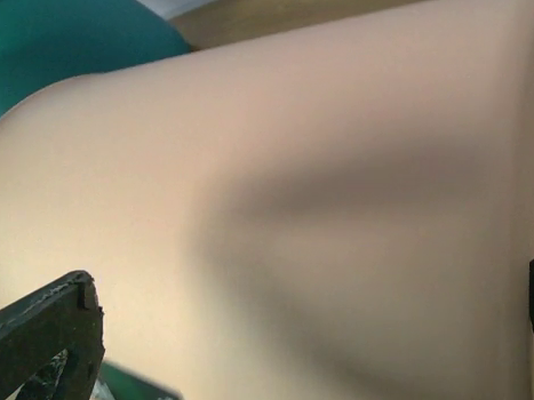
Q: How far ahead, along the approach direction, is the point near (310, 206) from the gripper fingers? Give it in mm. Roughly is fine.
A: 21 millimeters
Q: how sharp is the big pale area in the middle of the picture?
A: soft and blurry
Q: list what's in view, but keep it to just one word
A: surface
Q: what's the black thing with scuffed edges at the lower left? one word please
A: gripper
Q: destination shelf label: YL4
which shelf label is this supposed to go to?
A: YL4
